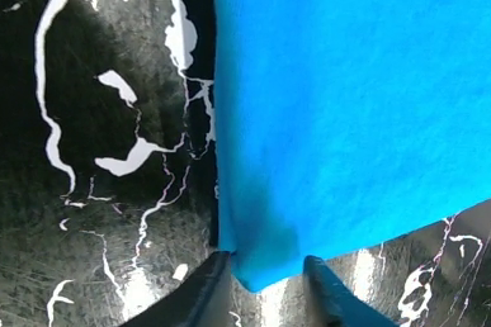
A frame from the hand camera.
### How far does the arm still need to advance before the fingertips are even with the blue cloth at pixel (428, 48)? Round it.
2 inches

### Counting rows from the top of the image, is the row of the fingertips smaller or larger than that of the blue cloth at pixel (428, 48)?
Larger

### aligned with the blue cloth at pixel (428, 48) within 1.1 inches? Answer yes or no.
No

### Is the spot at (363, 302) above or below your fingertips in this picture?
Below

